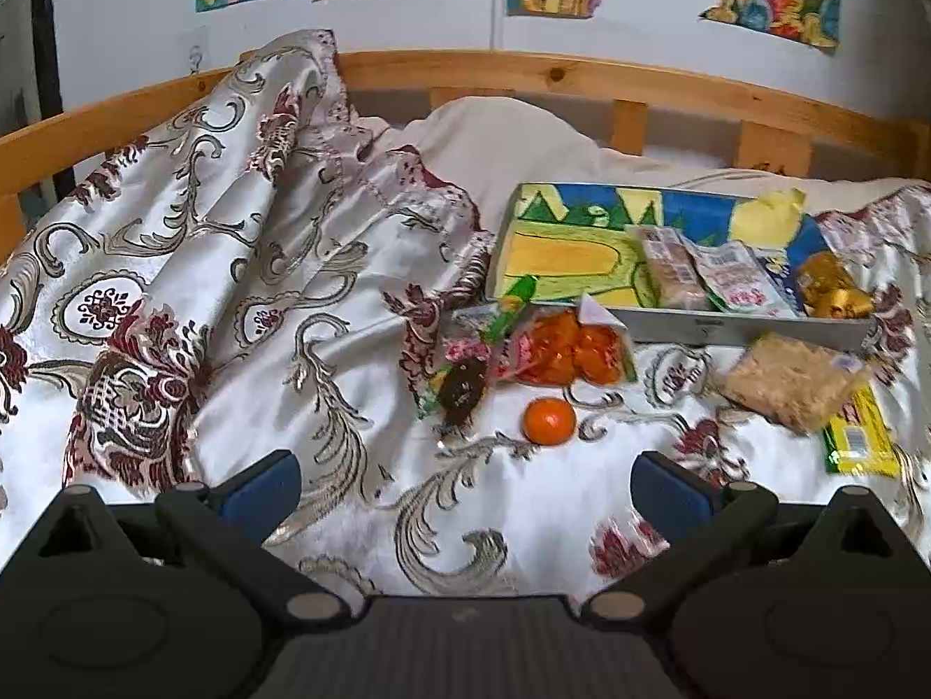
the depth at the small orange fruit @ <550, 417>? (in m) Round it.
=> 0.32 metres.
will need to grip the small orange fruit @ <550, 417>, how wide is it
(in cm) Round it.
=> 3 centimetres.
